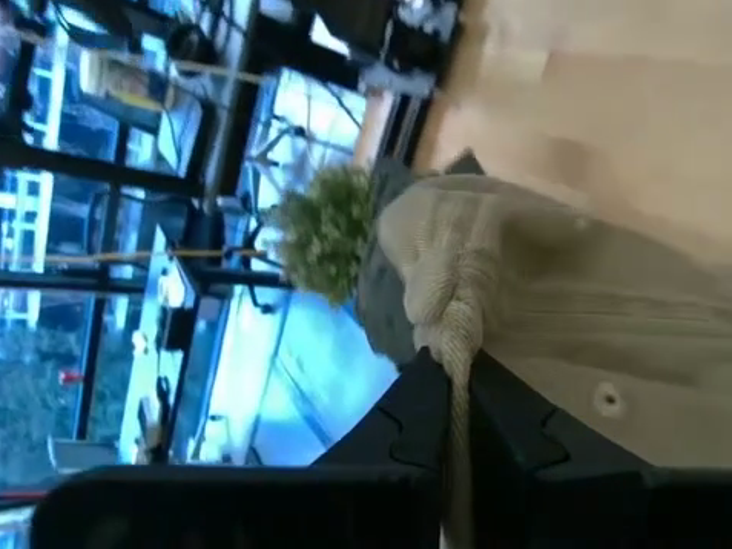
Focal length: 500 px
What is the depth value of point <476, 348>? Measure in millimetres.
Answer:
Depth: 98mm.
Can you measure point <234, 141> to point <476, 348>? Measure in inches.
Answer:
Just about 41.8in.
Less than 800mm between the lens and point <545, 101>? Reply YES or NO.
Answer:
YES
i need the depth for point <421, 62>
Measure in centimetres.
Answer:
It's about 70.3cm away.
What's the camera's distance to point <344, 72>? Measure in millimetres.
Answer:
The camera is 1109mm from point <344, 72>.
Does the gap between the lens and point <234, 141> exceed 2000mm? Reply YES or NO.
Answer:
NO
